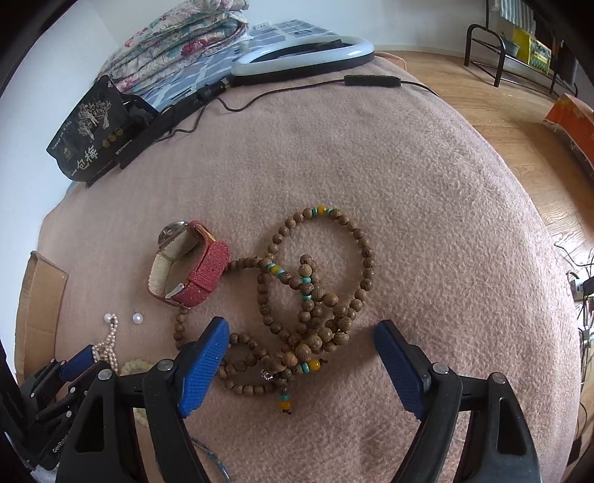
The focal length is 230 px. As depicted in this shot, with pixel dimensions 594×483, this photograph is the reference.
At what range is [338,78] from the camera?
224 mm

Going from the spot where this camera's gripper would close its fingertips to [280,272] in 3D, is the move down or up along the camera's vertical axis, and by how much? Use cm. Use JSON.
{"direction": "up", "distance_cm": 2.9}

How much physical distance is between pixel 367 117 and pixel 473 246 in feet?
0.485

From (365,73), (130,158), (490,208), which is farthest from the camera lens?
(130,158)

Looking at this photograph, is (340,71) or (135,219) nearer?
(135,219)

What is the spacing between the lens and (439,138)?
0.151 metres

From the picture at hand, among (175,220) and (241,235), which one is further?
(175,220)

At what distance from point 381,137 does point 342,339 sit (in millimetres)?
158

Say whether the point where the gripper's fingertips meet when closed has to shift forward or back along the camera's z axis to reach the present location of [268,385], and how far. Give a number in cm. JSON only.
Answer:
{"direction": "back", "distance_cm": 2.1}

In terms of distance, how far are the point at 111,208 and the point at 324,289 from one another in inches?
12.02

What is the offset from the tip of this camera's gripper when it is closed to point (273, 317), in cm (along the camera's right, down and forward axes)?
(-1.5, -0.4, -0.6)

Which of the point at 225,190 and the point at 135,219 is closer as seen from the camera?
the point at 225,190

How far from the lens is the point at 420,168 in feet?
0.466

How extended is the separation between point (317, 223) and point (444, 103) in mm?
230

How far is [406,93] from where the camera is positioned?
0.619 ft

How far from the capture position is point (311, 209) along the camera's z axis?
147mm

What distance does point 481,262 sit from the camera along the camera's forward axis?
4.24 inches

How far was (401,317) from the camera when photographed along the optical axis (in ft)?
0.360

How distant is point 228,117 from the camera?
0.235 metres

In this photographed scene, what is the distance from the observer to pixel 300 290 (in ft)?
0.381

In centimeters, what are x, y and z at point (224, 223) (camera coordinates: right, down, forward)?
(-5.5, -2.5, 16.1)

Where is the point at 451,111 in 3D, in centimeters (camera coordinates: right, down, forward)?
(16.8, -16.2, 17.1)

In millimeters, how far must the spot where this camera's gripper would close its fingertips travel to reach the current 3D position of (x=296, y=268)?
31

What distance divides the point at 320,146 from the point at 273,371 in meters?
0.165

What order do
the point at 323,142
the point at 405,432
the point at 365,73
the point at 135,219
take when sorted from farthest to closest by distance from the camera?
the point at 365,73
the point at 135,219
the point at 323,142
the point at 405,432

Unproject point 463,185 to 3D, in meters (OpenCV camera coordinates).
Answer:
(0.120, -0.053, 0.129)

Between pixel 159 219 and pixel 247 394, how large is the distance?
6.69 inches
